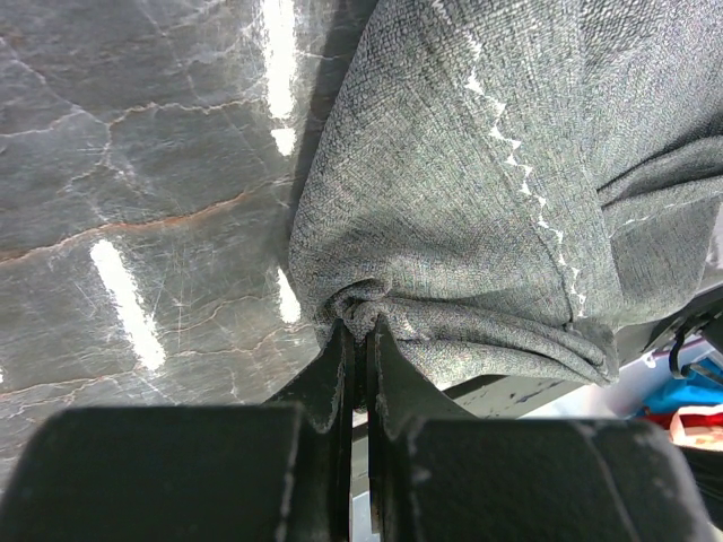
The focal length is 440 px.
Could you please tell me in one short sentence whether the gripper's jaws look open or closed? The jaws look closed, with their tips pinched together.
Depth check: which is nearer the camera, pixel 192,136 or the grey-green napkin at pixel 475,192? Format: JSON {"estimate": "pixel 192,136"}
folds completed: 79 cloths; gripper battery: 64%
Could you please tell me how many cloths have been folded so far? 79 cloths
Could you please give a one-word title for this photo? Gripping
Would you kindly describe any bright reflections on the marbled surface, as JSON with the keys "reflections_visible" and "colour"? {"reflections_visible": true, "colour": "white"}
